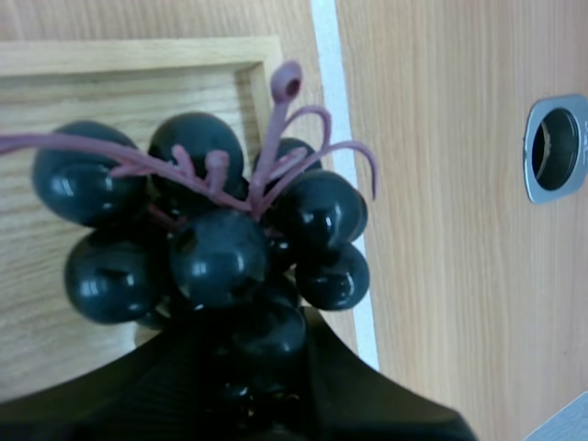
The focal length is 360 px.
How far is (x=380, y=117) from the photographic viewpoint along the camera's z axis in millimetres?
169

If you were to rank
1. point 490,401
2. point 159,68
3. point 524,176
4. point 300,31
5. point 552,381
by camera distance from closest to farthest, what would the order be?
1. point 159,68
2. point 300,31
3. point 524,176
4. point 490,401
5. point 552,381

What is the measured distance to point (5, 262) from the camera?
10.7cm

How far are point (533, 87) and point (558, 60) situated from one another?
2.8 cm

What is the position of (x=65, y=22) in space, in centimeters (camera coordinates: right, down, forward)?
(-7.2, -6.3, 11.0)

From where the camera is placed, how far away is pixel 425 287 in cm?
20.3

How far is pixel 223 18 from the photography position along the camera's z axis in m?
0.131

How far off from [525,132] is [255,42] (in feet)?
0.619

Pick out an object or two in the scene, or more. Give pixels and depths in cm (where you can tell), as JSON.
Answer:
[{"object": "tray", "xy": [138, 52], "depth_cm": 10.1}, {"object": "grapes", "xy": [216, 243]}]

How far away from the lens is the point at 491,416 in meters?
0.254

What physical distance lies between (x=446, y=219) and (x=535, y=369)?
167 mm

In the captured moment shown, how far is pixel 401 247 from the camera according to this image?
190 millimetres

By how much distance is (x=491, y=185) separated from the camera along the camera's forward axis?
21.4cm

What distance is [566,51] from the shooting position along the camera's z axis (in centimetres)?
22.4

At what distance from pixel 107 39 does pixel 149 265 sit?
0.084 meters

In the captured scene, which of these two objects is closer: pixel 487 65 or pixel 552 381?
pixel 487 65

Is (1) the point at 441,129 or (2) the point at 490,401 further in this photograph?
(2) the point at 490,401

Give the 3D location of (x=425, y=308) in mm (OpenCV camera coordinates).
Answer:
(75, 49, 206)
